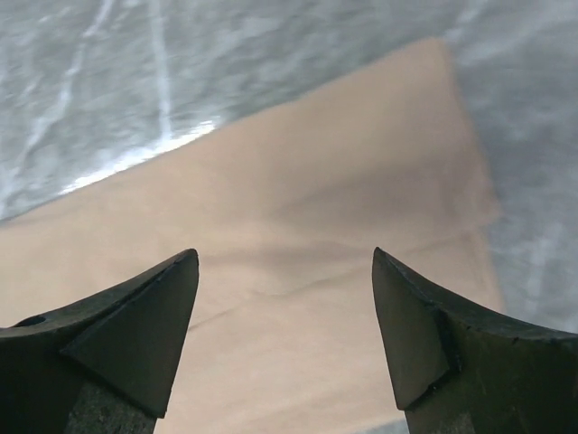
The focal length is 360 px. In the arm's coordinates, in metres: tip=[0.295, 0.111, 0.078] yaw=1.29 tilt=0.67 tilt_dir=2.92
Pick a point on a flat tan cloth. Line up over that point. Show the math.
Flat tan cloth: at (289, 244)
Where the gripper would land: (293, 222)
Gap right in the picture ≈ -0.002 m
Gap up in the picture ≈ -0.015 m
Picture right, in the arm's axes = (cos(yaw), sin(yaw)) = (cos(1.29), sin(1.29)) = (0.277, 0.961)
Picture up, in the arm's axes = (-sin(yaw), cos(yaw)) = (-0.961, 0.277)
Move = gap right · picture right + gap up · picture up = -0.002 · (0.277, 0.961) + (-0.015) · (-0.961, 0.277) = (0.014, -0.006) m
Target = tip + move = (0.295, 0.111) + (0.014, -0.006) = (0.309, 0.105) m
Distance to move = √(0.014² + (-0.006)²) = 0.015 m
Already lined up (within 0.02 m)? 0.015 < 0.02, so yes
